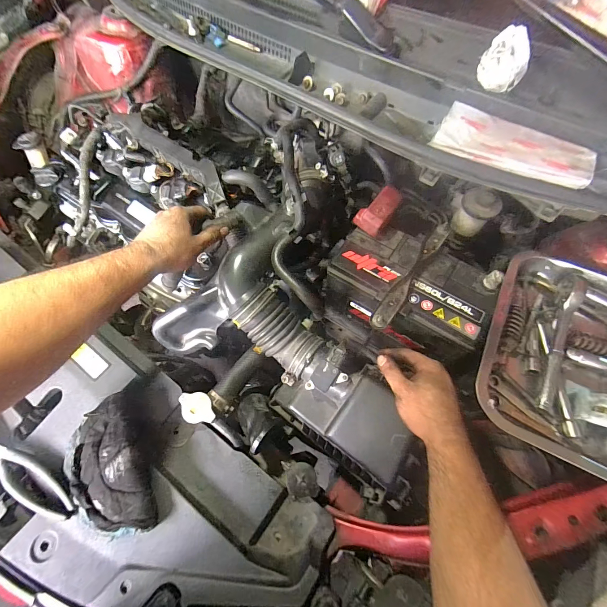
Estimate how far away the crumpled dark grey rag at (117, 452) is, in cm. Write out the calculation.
Edges: (123, 389), (137, 530)
Real span ≈ 19.4 cm
Span in pixels = √((137 − 123)² + (530 − 389)²) = 142 px
Focal length ≈ 310 px
Distance from the camera = focal length × real span / span in pixels = 310 × 19.4 / 142 = 42.4 cm
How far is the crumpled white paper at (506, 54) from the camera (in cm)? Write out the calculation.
Edges: (526, 28), (483, 89)
Real span ≈ 9.4 cm
Span in pixels = √((526 − 483)² + (89 − 28)²) = 75 px
Distance from the camera = focal length × real span / span in pixels = 310 × 9.4 / 75 = 38.9 cm
